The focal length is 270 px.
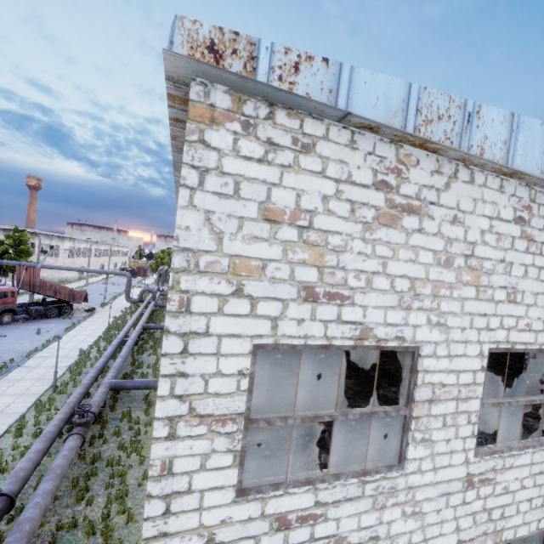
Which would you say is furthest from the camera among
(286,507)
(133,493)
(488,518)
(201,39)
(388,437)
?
(133,493)

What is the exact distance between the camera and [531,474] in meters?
5.66

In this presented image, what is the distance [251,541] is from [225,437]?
1600mm

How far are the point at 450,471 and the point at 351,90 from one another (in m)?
6.44

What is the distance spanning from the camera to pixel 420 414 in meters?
4.57

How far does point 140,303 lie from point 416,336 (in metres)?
47.7

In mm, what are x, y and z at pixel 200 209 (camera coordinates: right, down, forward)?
(-860, -748, 3256)

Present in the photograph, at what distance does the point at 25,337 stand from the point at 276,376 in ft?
86.4

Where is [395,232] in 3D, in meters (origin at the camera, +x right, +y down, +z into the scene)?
(1.90, -0.61, 4.19)

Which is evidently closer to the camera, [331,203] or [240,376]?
[240,376]

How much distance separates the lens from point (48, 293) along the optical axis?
30078 millimetres

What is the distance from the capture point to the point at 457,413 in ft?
15.9

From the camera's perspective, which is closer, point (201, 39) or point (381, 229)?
point (201, 39)

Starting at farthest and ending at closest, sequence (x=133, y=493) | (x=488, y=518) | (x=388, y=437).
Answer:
(x=133, y=493), (x=388, y=437), (x=488, y=518)

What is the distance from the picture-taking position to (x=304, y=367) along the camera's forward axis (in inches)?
465

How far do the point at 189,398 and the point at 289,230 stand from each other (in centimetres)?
247

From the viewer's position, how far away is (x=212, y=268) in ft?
11.0

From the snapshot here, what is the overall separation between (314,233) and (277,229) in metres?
0.55

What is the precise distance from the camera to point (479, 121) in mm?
4199

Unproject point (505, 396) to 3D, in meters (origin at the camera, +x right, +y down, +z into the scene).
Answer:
(9.62, 5.13, 11.21)

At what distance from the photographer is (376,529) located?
4.42 meters

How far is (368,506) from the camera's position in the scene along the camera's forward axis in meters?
4.34
